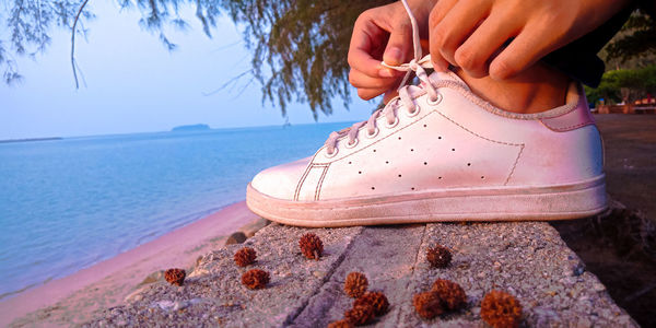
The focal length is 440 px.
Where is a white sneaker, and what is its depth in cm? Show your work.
Pixel: (443, 164)
Edges: (249, 184), (600, 148)
Span in pixels = √((600 - 249)² + (184 - 148)²) = 353 px
Actual span ≈ 27.5 cm
Depth = focal length · actual span / span in pixels = 440 · 27.5 / 353 = 34.3 cm
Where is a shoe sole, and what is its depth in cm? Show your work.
Pixel: (440, 205)
Edges: (253, 211), (604, 198)
Span in pixels = √((604 - 253)² + (211 - 198)²) = 351 px
Actual span ≈ 27.3 cm
Depth = focal length · actual span / span in pixels = 440 · 27.3 / 351 = 34.2 cm
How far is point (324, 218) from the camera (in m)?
0.366
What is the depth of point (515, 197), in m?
0.327
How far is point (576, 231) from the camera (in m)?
0.407
